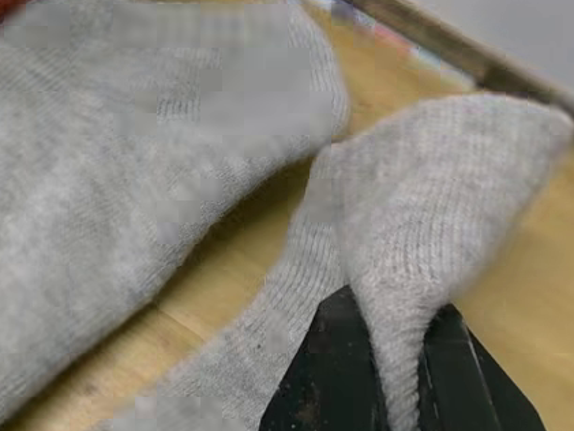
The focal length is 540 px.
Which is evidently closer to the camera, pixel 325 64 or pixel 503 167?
pixel 503 167

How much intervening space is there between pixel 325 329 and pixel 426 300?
0.048 feet

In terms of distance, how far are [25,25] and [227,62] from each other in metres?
0.051

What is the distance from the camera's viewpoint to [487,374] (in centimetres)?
6.6

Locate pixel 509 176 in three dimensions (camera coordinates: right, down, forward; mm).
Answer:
(38, -7, 89)

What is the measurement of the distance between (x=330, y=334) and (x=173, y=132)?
0.077 metres

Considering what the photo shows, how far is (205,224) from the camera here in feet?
0.395

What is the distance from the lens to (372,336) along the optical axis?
7.2 cm

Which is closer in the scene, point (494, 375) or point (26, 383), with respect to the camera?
point (494, 375)

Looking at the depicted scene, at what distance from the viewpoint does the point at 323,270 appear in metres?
0.109

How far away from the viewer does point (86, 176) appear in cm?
11.8

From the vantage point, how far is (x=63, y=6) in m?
0.148

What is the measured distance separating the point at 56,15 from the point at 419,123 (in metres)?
0.101

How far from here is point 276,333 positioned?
0.349 ft

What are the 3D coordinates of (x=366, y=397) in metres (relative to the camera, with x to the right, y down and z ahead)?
(0.010, 0.022, 0.063)

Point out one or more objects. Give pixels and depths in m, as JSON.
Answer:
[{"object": "grey sock", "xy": [441, 190], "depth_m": 0.087}]

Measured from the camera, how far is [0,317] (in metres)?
0.099

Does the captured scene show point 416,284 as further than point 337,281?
No
